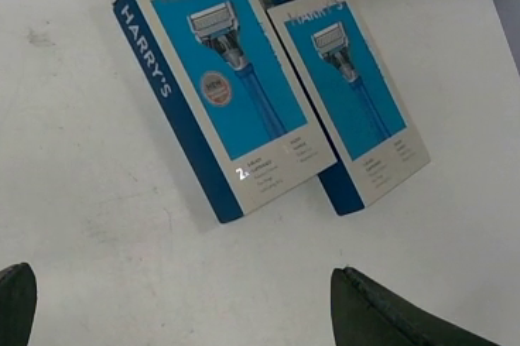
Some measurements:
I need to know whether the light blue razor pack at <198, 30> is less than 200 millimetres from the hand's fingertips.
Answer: no
